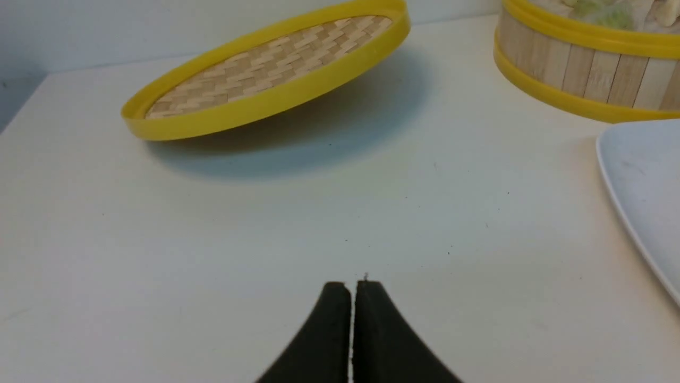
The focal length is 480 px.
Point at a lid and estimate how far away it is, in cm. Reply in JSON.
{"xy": [269, 68], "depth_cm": 48.6}
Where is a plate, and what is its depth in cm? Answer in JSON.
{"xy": [645, 192], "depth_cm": 31.6}
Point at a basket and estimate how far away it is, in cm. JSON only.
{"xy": [579, 68], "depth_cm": 37.6}
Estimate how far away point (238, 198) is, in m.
0.359
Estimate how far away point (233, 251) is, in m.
0.319
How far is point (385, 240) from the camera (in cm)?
31.4
